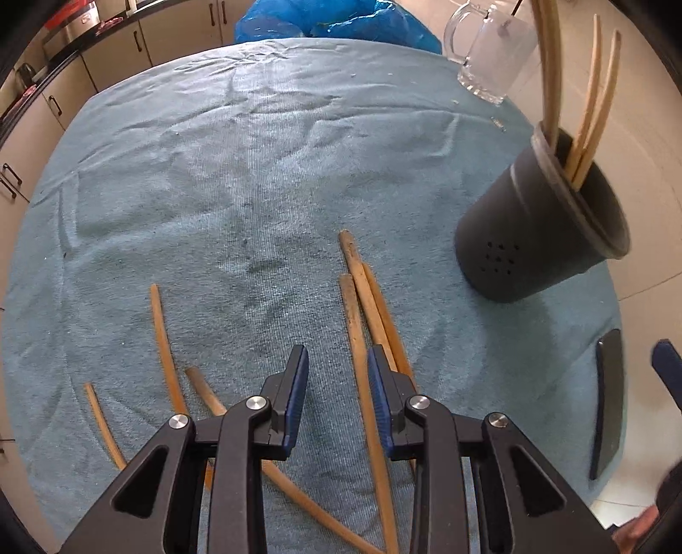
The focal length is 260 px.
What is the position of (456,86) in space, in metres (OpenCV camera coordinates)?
(0.162, -0.272, 0.255)

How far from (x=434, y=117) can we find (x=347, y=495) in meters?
0.318

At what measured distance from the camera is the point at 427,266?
0.159 meters

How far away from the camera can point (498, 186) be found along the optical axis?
0.396 ft

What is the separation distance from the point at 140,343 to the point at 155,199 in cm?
10.3

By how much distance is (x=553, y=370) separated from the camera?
0.486ft

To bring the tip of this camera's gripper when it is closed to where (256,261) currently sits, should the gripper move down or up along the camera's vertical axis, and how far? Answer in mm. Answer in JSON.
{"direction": "up", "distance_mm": 48}

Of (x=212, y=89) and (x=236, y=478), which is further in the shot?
(x=212, y=89)

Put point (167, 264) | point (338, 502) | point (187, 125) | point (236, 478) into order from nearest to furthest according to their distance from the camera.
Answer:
point (236, 478)
point (338, 502)
point (167, 264)
point (187, 125)

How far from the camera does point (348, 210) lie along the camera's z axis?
0.164m

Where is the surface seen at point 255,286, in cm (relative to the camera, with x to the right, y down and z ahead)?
(-4.6, 0.1, 14.1)

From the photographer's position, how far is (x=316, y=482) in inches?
4.39

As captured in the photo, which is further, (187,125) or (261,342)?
(187,125)

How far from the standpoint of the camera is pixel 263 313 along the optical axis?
13.7 cm

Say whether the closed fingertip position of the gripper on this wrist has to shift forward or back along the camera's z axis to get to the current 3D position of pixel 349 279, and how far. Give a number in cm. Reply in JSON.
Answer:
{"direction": "forward", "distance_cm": 1.8}

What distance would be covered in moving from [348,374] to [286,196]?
116 mm

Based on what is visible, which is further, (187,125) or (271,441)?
(187,125)

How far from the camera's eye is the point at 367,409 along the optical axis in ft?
0.419

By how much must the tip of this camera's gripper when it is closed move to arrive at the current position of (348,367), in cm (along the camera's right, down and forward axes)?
(0.6, 0.9, 0.4)

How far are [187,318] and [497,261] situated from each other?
180 millimetres

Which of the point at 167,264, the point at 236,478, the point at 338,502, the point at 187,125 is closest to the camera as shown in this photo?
the point at 236,478

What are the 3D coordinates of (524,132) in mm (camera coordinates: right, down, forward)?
(260, -212, 248)

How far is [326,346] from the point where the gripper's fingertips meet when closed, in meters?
0.009

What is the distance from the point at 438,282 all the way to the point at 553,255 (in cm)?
7.6

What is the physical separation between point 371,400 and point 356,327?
41 mm

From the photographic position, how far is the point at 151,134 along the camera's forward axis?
0.555ft

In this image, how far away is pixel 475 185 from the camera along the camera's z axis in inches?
7.49
